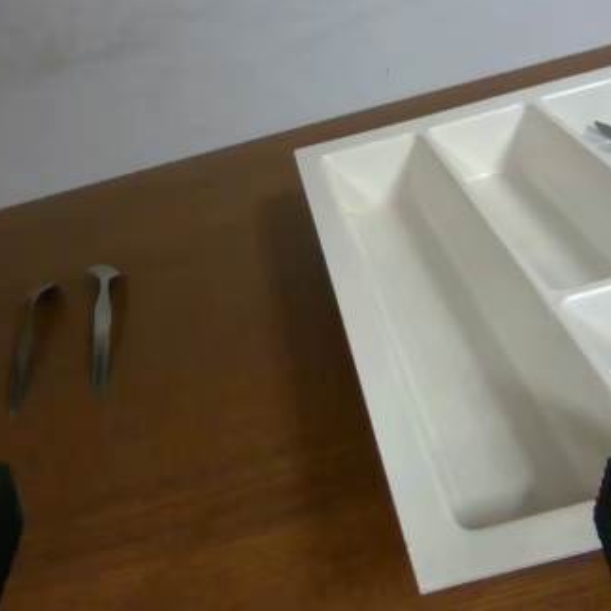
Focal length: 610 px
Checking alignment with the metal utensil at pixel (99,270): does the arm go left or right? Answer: Looks like left.
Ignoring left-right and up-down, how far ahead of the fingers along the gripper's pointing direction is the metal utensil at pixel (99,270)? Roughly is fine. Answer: Around 36 cm to go.
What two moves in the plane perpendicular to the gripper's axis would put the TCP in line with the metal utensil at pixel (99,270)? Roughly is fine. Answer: The gripper should go 17 cm left and 14 cm down.
